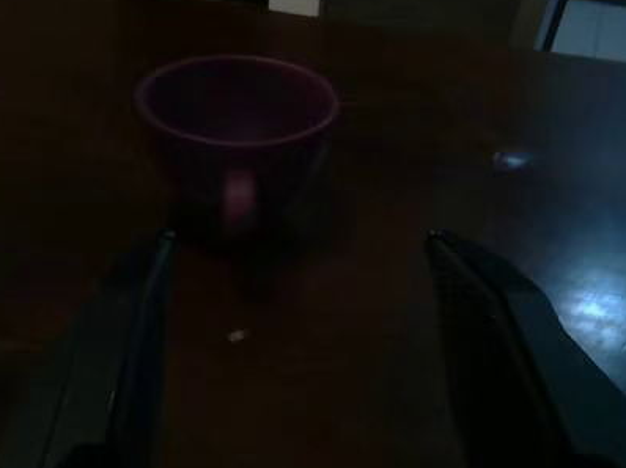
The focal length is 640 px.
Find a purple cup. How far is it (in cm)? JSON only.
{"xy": [239, 123], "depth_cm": 32.4}
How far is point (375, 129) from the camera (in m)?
0.382
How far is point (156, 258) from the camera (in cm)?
9.4
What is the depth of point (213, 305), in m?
0.254
